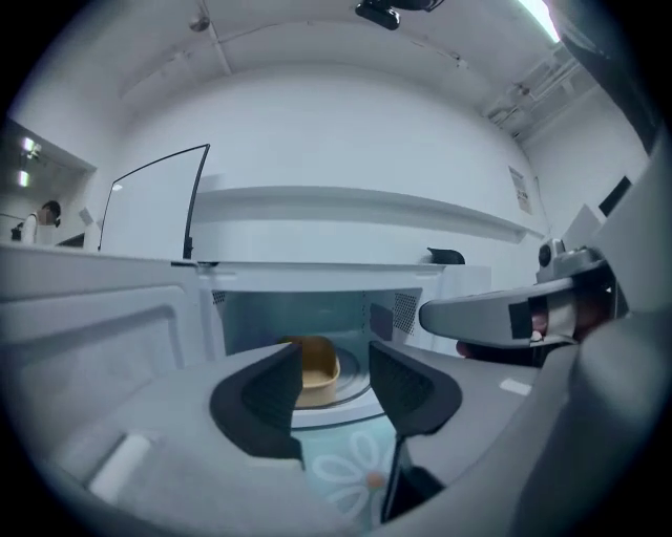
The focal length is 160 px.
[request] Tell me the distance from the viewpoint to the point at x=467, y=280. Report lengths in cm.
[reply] The camera is 20.6 cm from the point at x=467, y=280.
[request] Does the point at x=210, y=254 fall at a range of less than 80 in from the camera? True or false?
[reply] true
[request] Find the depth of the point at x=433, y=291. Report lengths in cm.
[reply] Roughly 22.1 cm.
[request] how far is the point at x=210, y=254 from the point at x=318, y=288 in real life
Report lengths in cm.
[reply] Around 109.2 cm.
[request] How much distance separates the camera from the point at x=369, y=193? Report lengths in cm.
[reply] I'd say 92.3 cm.
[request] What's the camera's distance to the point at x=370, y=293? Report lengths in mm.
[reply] That's 407 mm.
